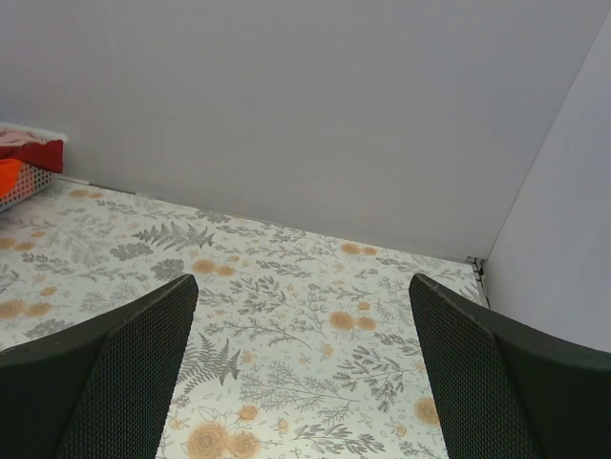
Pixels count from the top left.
Given the spot at (137, 283) and the spot at (229, 109), the farther one from the lens is the spot at (229, 109).
The camera sees the spot at (3, 199) at a depth of 70 centimetres.
From the lens, the spot at (590, 360) is about 7 centimetres away.
The spot at (109, 355) is at a depth of 8 centimetres.
For the spot at (164, 153) versus the spot at (254, 18), closer to the camera is the spot at (254, 18).
